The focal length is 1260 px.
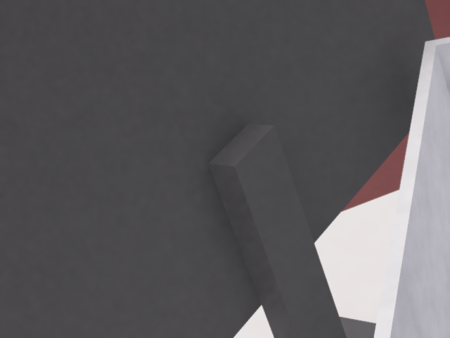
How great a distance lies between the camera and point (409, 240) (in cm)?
89.2

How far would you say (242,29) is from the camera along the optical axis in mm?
956

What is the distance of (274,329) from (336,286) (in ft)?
0.780

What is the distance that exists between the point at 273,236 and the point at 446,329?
6.02 inches

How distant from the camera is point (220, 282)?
0.960 meters

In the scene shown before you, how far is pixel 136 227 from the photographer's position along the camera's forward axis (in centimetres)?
88.2

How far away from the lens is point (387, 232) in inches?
50.68

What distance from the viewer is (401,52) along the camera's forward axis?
113.5 cm

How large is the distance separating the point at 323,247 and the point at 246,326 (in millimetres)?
131

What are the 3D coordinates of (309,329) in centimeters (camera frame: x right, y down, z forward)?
(6.8, 12.9, 101.0)

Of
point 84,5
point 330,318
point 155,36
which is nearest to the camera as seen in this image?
point 84,5

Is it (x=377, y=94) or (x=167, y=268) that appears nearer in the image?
(x=167, y=268)

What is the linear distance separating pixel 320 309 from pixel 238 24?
24.4 centimetres

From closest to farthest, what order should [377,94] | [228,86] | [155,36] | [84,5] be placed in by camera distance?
1. [84,5]
2. [155,36]
3. [228,86]
4. [377,94]

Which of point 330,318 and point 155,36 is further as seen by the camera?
point 330,318

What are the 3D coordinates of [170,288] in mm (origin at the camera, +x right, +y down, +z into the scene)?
(-40, 87, 915)

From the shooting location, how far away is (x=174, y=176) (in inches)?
35.76

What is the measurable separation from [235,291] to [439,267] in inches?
6.27

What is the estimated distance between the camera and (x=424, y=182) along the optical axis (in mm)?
973

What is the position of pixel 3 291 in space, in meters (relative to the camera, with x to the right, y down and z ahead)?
(-0.139, 0.077, 0.792)

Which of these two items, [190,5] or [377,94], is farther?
[377,94]

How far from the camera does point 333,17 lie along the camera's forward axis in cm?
104.8

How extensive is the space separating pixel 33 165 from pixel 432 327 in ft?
1.059
